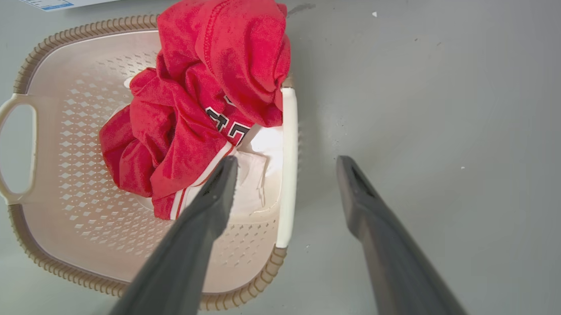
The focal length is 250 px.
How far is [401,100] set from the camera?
1.000 ft

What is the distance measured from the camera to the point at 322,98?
1.069 ft

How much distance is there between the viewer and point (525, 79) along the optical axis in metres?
0.27

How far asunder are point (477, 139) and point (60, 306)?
69.8 cm

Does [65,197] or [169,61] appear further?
[65,197]

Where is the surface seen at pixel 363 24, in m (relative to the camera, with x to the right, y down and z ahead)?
(0.107, -0.172, 0.312)

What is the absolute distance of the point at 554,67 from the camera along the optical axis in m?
0.26

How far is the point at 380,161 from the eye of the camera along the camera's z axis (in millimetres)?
312

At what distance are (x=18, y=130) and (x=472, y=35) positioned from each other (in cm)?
73.0

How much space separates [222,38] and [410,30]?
0.25 meters

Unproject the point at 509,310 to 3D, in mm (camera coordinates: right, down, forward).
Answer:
(269, 181, 280)

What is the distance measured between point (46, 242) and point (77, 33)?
22.0 cm

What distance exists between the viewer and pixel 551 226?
0.27 metres

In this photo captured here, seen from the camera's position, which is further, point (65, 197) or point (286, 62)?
point (65, 197)

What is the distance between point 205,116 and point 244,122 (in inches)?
2.05

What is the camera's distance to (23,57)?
43.8cm

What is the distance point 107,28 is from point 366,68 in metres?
0.29

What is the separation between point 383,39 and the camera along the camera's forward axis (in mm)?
307

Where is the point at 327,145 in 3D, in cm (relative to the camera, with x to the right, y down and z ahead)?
(6.1, -1.5, 32.6)

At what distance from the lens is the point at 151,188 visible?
34.8 cm

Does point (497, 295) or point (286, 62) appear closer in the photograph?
point (286, 62)
